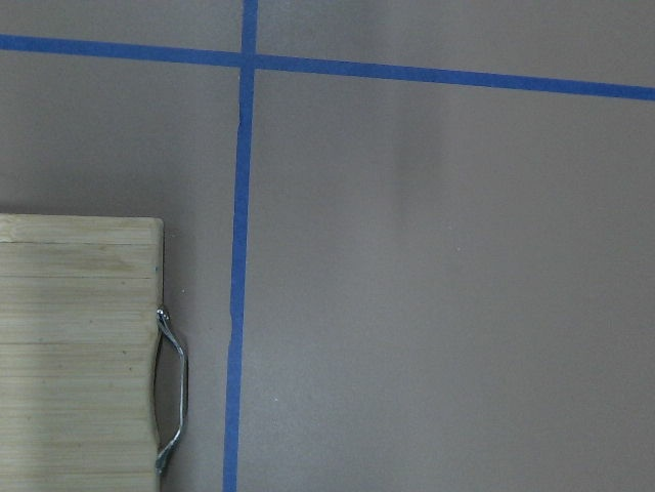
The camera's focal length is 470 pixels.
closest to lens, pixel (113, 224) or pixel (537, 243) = pixel (113, 224)
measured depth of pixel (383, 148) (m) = 0.358
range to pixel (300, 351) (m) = 0.356
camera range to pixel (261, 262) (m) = 0.351
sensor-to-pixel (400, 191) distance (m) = 0.361
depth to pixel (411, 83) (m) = 0.359
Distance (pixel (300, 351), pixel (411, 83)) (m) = 0.219
